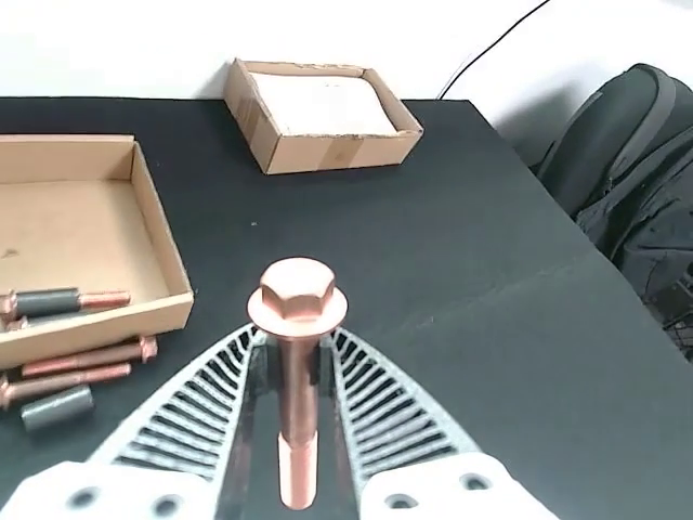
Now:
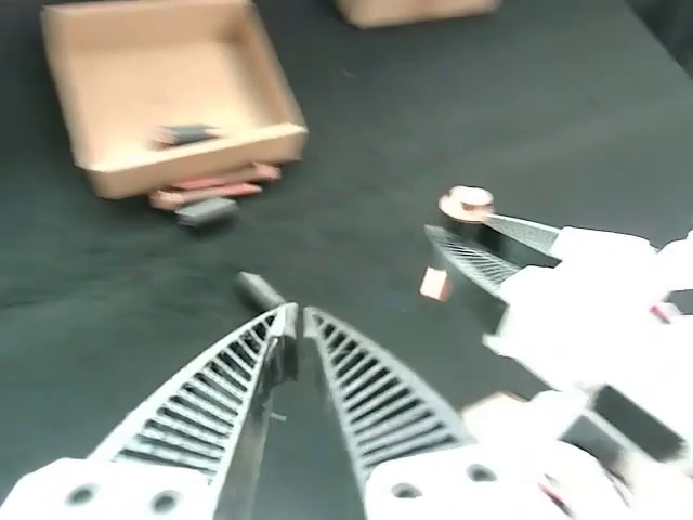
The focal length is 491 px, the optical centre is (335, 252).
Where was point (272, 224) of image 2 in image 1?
hidden
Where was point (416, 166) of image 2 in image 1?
hidden
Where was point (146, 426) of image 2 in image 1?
on the gripper
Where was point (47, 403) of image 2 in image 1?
out of view
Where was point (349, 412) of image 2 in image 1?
on the gripper
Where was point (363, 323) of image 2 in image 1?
out of view
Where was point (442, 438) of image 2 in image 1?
on the gripper
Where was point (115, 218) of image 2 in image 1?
out of view
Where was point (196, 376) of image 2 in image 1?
on the gripper
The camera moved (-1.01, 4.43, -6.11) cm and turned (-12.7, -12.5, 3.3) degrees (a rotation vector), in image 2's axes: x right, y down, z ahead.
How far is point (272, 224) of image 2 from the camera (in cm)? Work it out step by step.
In image 1: hidden, so can't triangulate
Depth: about 38.0 cm
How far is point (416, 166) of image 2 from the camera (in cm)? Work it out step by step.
In image 1: hidden, so can't triangulate
Depth: about 43.6 cm
